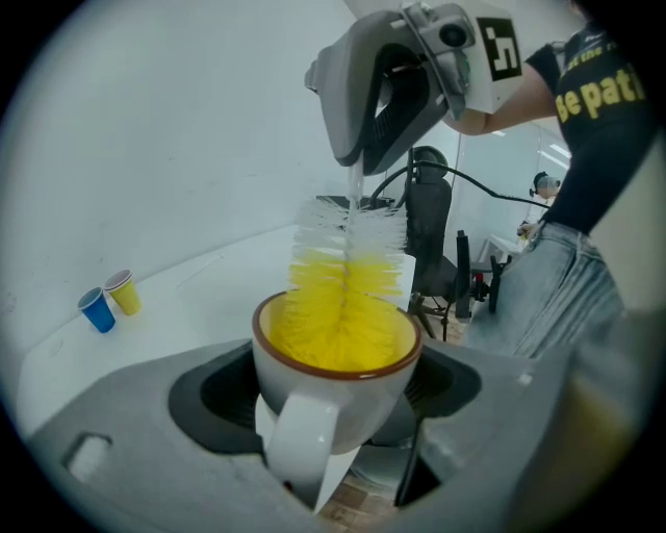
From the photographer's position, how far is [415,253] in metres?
0.874

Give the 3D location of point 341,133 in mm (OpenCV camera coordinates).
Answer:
(5, -72, 72)

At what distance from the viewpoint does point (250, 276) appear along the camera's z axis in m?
0.379

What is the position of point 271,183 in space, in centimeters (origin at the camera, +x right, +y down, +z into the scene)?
(-26.5, -35.1, 61.7)

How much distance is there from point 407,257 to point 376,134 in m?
0.551

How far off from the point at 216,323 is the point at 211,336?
0.031 m

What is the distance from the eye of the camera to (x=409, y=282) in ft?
1.346

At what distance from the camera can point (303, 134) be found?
25.85 inches

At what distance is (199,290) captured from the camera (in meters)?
0.303

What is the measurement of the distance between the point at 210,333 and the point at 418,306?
1.463 metres

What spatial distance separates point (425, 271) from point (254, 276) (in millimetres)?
906

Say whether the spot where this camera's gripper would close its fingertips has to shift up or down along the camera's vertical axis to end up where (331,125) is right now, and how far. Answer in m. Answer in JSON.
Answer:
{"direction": "up", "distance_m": 0.132}

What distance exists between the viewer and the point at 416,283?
945 mm

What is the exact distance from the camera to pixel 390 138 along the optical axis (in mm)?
81

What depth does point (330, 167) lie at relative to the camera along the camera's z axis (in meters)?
0.941

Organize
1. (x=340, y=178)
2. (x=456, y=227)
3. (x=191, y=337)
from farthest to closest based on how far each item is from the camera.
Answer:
(x=456, y=227), (x=340, y=178), (x=191, y=337)

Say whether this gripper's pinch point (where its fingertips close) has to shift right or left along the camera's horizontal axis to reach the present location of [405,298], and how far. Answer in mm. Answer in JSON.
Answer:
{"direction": "right", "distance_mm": 167}

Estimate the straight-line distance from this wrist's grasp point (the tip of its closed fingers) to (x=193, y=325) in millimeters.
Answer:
294

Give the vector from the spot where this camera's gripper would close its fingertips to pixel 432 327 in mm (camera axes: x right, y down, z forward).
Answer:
(930, 538, 1154)

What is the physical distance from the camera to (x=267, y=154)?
546mm

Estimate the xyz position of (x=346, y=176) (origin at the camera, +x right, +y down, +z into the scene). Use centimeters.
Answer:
(11.2, -69.8, 114.9)

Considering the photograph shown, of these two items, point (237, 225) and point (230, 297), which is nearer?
point (230, 297)

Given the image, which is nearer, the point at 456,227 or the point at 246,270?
the point at 246,270

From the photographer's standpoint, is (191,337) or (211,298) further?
(211,298)

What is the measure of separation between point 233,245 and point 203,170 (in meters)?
0.279

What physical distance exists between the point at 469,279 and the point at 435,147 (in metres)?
2.321

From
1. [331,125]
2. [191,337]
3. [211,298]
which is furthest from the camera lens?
[211,298]
